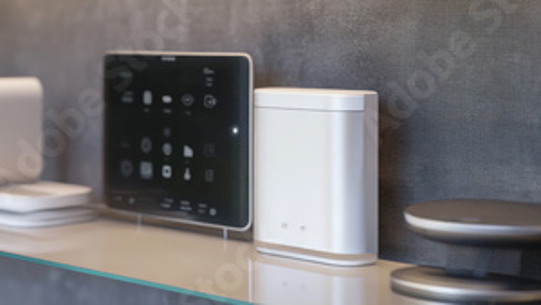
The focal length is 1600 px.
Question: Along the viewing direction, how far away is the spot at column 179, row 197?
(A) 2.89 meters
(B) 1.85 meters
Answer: B

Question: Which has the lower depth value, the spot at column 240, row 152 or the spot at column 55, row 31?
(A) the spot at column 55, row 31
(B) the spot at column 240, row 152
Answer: B

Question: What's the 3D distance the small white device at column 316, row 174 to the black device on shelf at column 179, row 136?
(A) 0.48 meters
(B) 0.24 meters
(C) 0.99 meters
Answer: B

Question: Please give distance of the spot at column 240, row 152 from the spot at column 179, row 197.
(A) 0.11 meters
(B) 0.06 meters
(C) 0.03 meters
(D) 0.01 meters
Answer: A

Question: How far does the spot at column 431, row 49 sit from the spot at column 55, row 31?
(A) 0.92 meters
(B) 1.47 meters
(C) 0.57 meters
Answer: C

